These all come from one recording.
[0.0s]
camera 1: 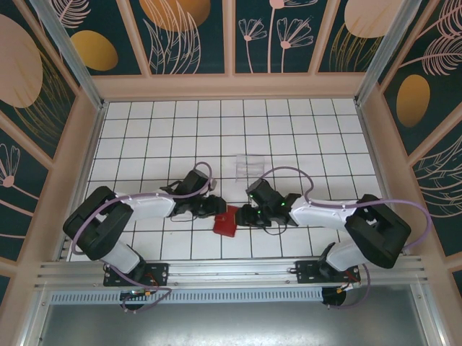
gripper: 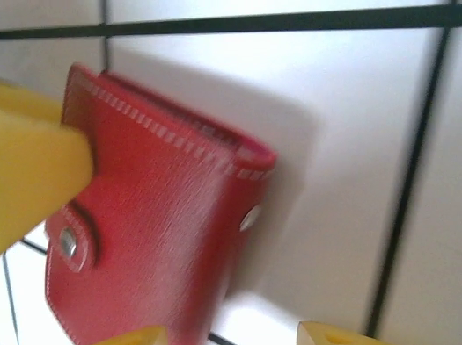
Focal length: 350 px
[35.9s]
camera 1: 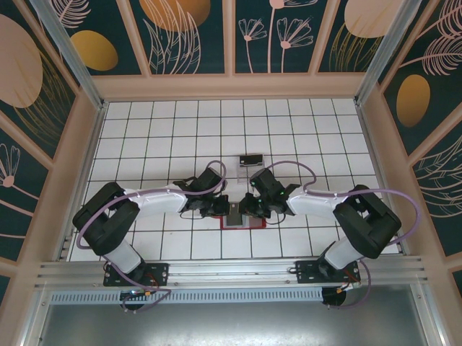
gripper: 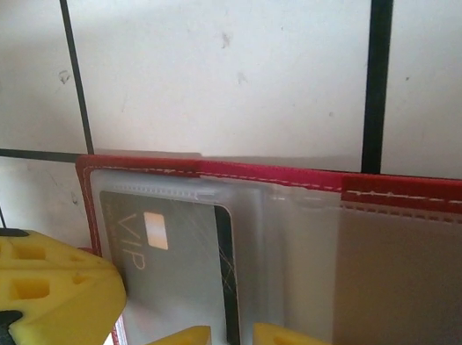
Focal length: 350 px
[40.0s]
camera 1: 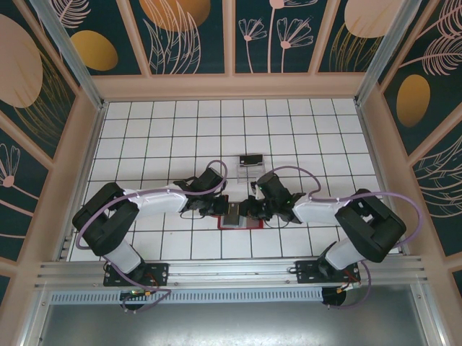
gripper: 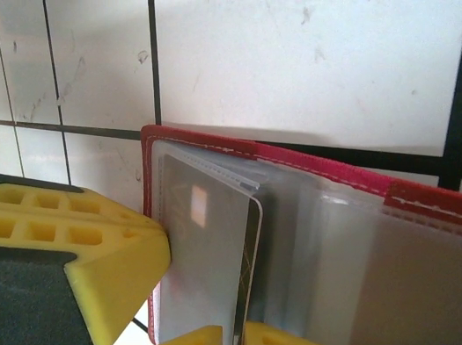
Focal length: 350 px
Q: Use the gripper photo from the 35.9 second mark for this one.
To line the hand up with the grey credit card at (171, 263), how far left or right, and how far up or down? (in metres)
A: Left by 0.02 metres, up by 0.01 metres.
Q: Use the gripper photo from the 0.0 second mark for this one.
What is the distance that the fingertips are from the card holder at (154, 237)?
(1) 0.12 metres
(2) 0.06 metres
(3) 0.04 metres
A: (3)
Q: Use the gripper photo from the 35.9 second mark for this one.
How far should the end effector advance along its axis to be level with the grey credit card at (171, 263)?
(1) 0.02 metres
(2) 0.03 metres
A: (1)
